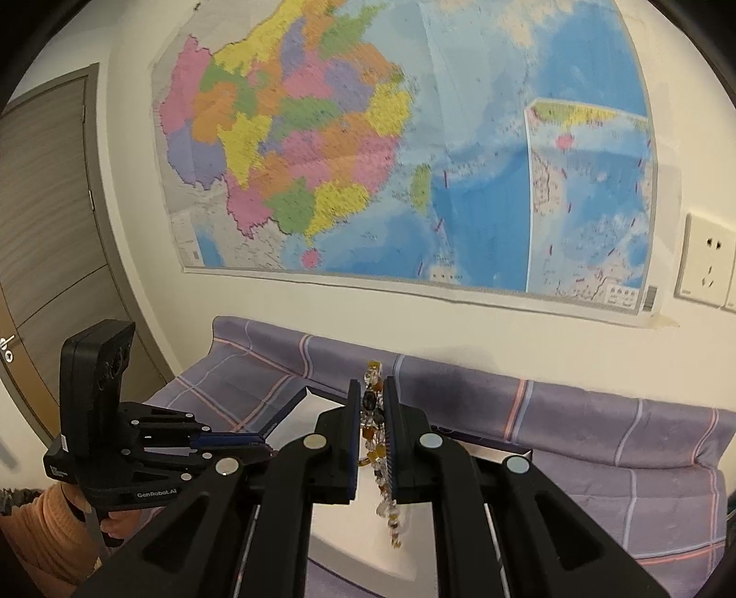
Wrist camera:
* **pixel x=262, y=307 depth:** 51.4 cm
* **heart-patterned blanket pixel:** heart-patterned blanket not found
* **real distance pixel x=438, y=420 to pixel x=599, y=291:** 26.4 cm
